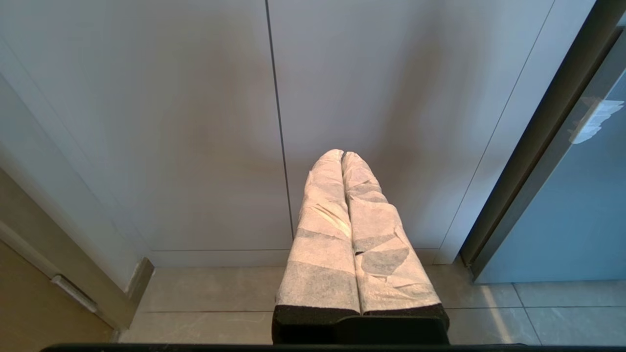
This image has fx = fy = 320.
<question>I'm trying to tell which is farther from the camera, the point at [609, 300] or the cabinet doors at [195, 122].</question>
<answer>the point at [609, 300]</answer>
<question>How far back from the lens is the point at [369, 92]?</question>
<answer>61.6 cm</answer>
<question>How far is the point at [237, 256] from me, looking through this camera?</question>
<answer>105.3 cm</answer>
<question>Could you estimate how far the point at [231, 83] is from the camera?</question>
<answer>59.9 cm</answer>
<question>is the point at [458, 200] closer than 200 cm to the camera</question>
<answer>yep</answer>
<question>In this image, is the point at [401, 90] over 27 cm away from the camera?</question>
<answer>yep</answer>
